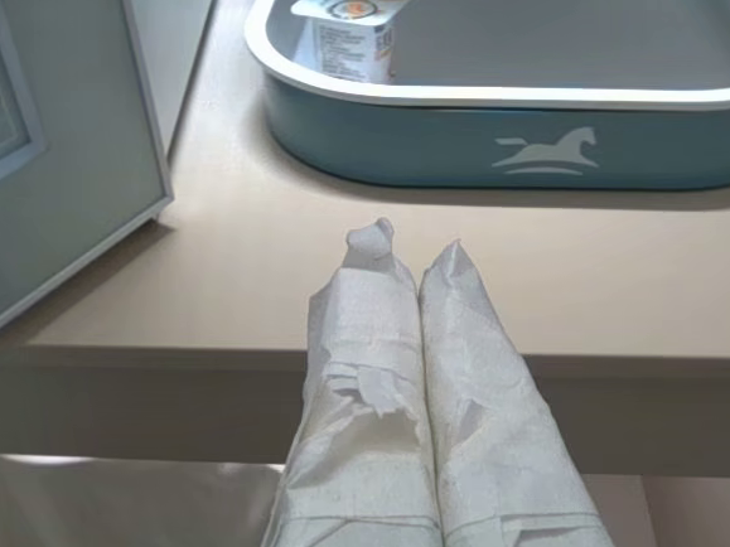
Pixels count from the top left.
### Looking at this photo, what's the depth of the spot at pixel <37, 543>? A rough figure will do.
The spot at pixel <37, 543> has a depth from the camera of 70 cm.

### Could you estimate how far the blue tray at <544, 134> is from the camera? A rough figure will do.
The blue tray at <544, 134> is at a depth of 45 cm.

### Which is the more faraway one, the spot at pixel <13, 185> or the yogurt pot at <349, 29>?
Out of the spot at pixel <13, 185> and the yogurt pot at <349, 29>, the one further from the camera is the yogurt pot at <349, 29>.

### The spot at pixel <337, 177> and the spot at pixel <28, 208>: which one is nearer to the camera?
In this photo, of the spot at pixel <337, 177> and the spot at pixel <28, 208>, the one closer to the camera is the spot at pixel <28, 208>.

